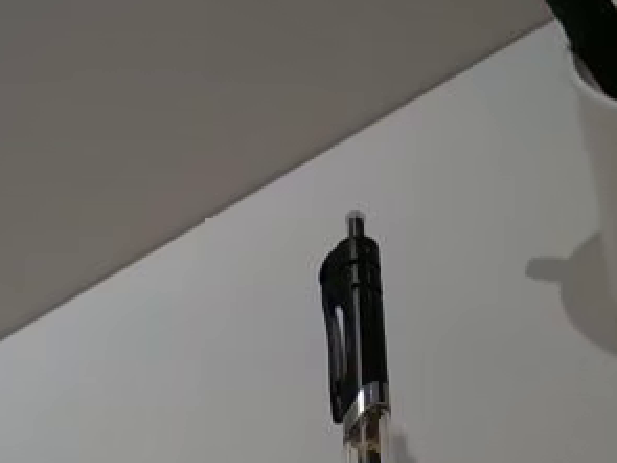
Q: Estimate the camera's range to point (431, 214).
A: About 410 mm.
Q: the depth at point (461, 378)?
A: About 319 mm.
Q: Depth comparison between point (436, 24) and point (130, 162): which is farther?
A: Point (436, 24).
